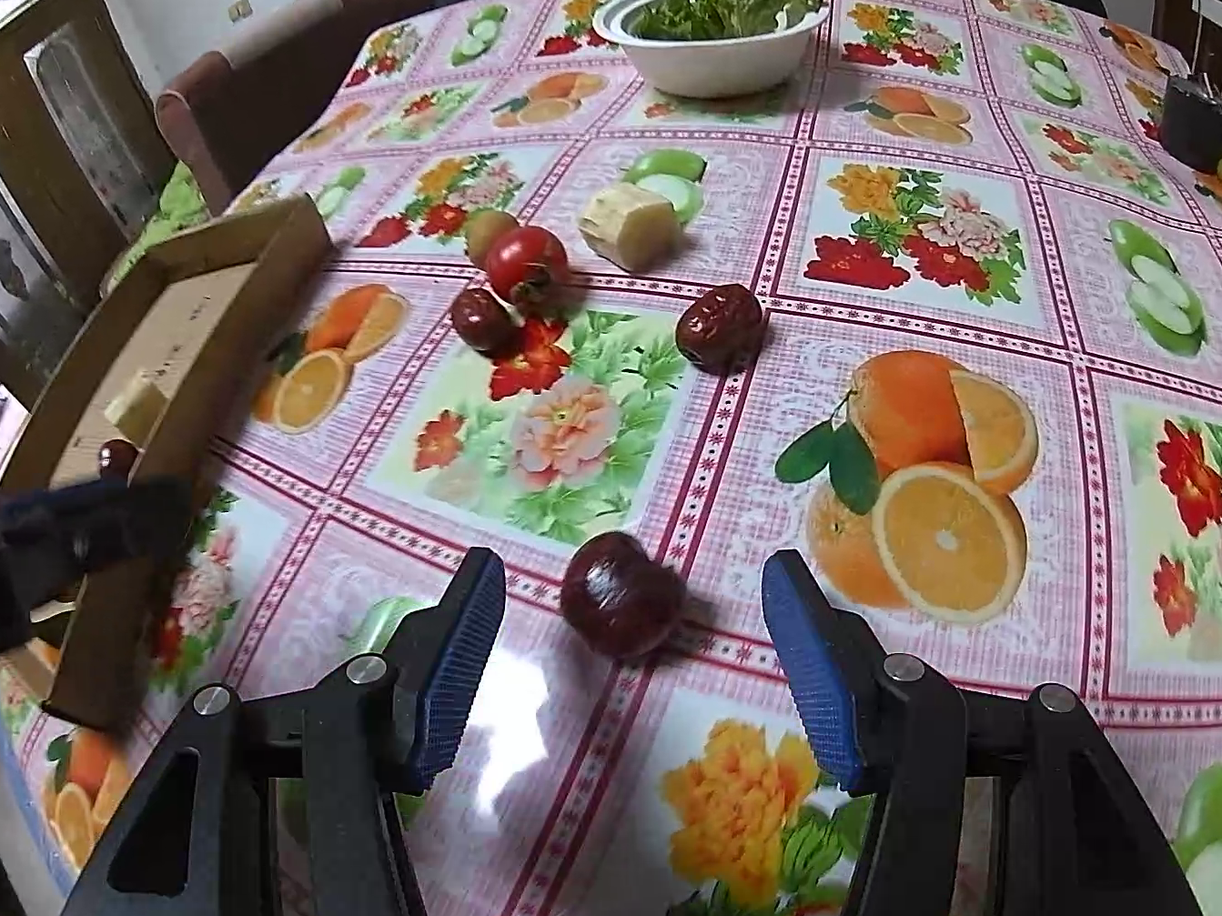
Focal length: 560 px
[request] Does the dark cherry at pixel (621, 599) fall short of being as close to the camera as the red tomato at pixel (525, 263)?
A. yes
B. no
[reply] B.
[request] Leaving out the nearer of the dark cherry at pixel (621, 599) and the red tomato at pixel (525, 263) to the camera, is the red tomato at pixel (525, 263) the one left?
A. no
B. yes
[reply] B.
